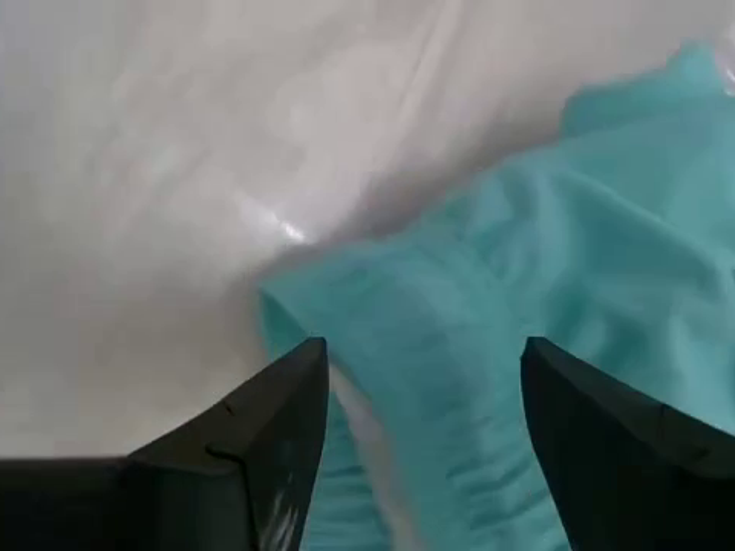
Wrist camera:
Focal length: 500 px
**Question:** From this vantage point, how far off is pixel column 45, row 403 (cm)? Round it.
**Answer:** Looks like 13 cm.

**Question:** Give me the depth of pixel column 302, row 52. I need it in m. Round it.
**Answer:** Close to 0.15 m.

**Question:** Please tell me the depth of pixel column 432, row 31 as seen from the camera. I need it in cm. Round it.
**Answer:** Roughly 17 cm.

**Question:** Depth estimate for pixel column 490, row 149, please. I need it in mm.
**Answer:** It's roughly 186 mm from the lens.

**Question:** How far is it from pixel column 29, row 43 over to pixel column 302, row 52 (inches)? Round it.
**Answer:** 3 in

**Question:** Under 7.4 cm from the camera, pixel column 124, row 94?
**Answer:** No.

